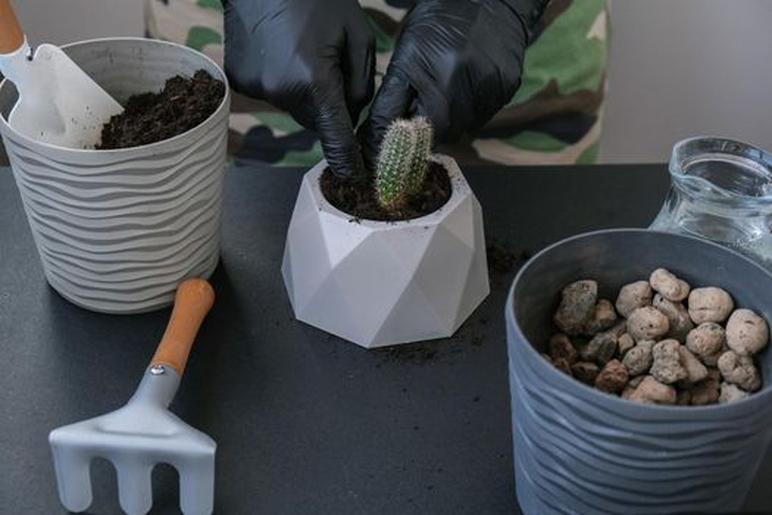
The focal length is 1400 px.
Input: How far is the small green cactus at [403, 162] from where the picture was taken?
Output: I'd estimate 818 mm.
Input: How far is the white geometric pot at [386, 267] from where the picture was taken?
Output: I'd estimate 825 mm.
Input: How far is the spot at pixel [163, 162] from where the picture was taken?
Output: I'd estimate 821 mm.
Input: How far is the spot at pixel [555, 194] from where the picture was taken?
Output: I'd estimate 994 mm.
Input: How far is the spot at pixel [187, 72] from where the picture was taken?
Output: I'd estimate 908 mm.
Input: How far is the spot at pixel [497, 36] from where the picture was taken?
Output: I'd estimate 924 mm.
